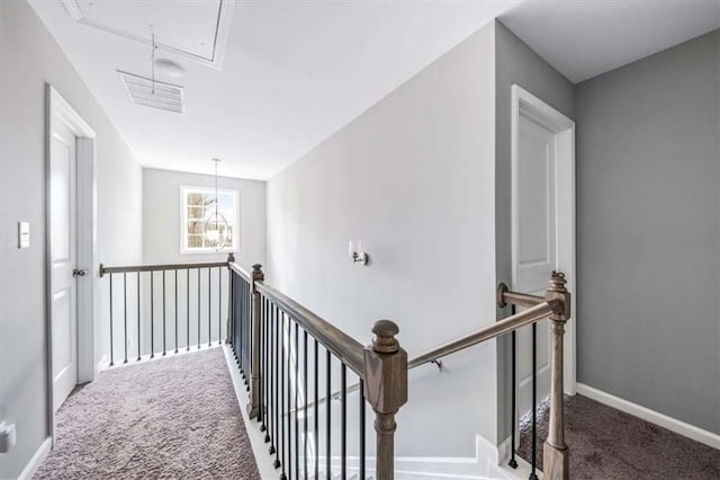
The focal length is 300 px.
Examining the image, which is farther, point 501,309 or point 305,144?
point 305,144

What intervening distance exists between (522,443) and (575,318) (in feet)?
3.46

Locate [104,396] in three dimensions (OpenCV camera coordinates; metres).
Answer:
(-1.89, 1.15, 2.21)

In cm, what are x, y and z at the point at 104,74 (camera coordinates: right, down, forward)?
(-189, -122, 221)

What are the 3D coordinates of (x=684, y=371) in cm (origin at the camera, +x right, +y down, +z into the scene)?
(195, 79, 180)

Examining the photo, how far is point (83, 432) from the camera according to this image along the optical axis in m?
1.82

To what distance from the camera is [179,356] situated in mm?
2934

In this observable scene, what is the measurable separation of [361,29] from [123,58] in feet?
5.33

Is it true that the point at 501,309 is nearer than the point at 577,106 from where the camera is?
Yes

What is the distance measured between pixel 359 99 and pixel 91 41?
179 cm

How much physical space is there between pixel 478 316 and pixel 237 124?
2913 mm

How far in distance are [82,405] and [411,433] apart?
7.61ft

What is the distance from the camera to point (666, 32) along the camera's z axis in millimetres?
1704

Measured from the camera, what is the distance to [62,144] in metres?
2.14

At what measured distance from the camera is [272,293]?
150cm

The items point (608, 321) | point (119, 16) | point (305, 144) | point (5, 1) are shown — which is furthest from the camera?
point (305, 144)

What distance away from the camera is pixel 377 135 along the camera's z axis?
8.45 ft

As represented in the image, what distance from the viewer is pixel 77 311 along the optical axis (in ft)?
7.70

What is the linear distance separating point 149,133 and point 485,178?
3.68 meters

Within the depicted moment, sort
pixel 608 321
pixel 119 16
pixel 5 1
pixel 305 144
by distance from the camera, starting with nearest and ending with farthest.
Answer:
pixel 5 1, pixel 119 16, pixel 608 321, pixel 305 144

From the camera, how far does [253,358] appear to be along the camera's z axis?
1.91m

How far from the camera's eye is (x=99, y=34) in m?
1.77

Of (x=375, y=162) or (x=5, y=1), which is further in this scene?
(x=375, y=162)
